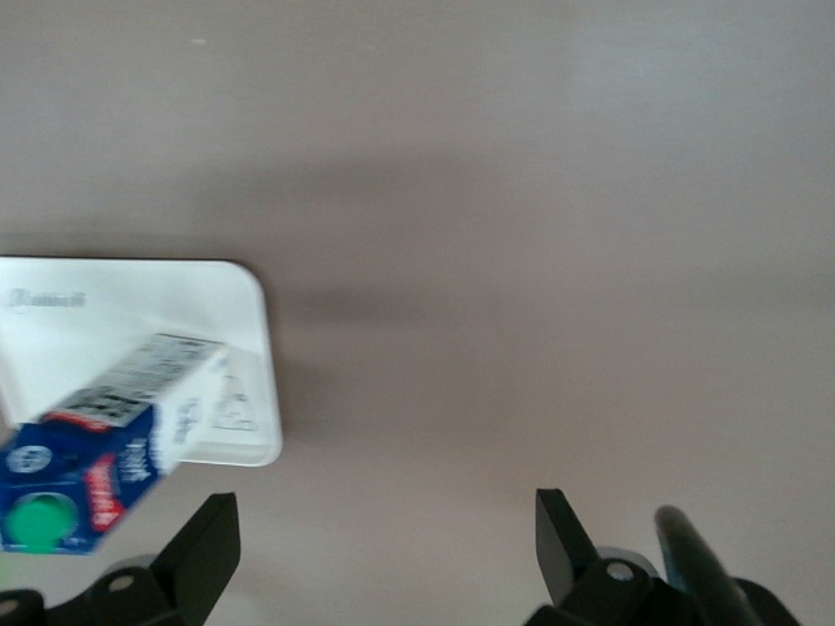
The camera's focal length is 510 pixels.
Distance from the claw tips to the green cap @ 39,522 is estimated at twenty-seven centimetres.
